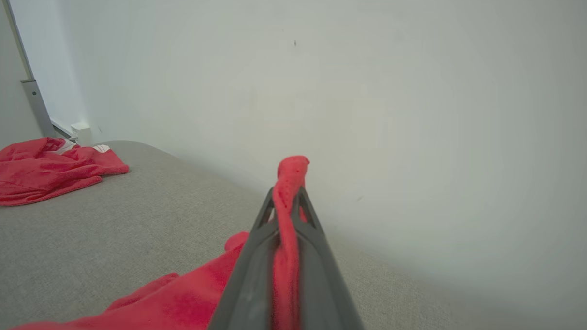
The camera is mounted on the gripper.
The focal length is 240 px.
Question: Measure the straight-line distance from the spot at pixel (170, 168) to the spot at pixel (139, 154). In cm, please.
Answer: The spot at pixel (170, 168) and the spot at pixel (139, 154) are 11.3 cm apart.

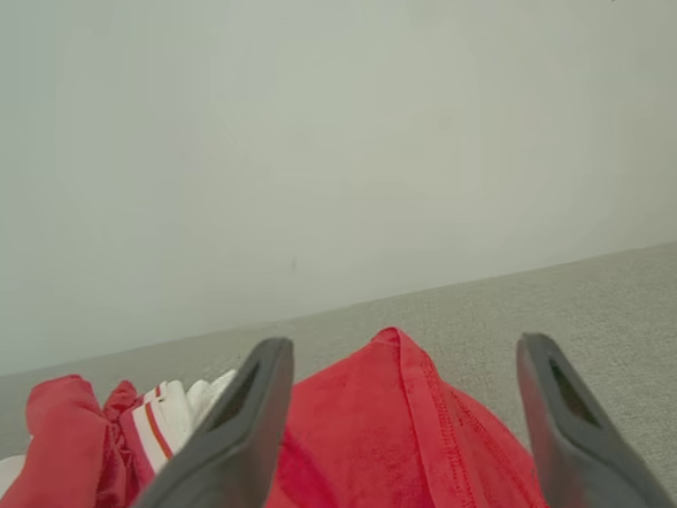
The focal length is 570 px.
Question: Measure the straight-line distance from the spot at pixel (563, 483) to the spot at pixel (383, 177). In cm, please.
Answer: The spot at pixel (563, 483) and the spot at pixel (383, 177) are 55.7 cm apart.

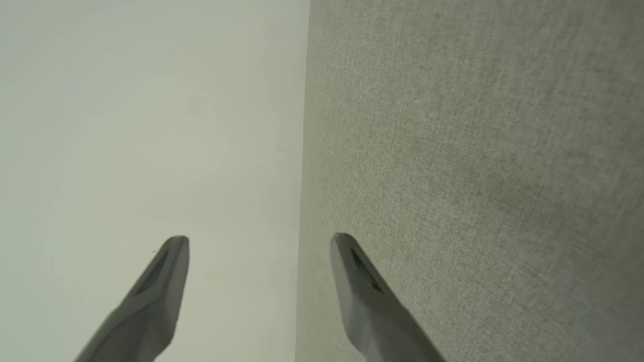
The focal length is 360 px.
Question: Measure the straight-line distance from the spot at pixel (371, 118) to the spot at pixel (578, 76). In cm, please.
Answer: The spot at pixel (371, 118) and the spot at pixel (578, 76) are 15.0 cm apart.

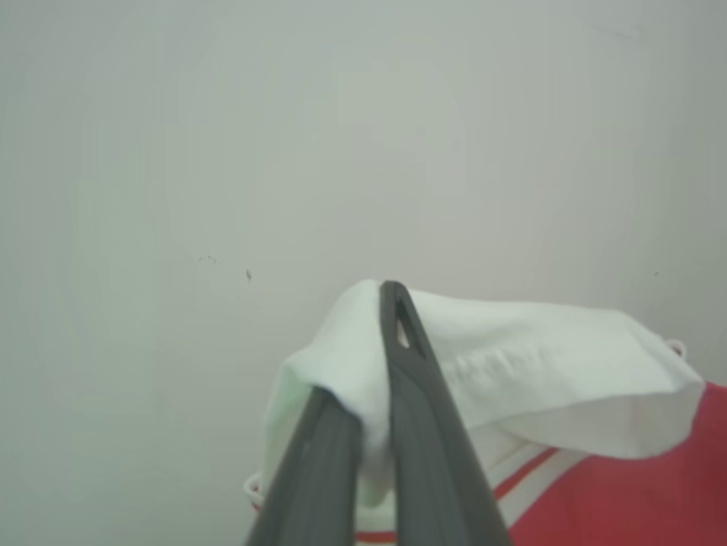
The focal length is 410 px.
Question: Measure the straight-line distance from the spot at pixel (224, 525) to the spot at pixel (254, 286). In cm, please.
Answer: The spot at pixel (224, 525) and the spot at pixel (254, 286) are 26.2 cm apart.

